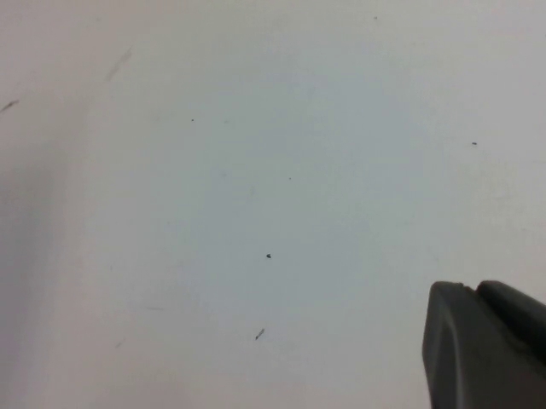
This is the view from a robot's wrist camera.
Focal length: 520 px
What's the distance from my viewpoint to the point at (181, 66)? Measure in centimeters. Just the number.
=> 45.0
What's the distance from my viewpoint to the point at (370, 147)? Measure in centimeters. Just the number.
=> 35.7
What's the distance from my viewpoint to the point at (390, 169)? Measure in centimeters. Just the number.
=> 34.1
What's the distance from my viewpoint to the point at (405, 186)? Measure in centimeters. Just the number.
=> 32.9
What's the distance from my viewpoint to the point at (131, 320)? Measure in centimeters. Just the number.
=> 29.7
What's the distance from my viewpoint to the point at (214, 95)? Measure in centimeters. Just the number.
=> 41.9
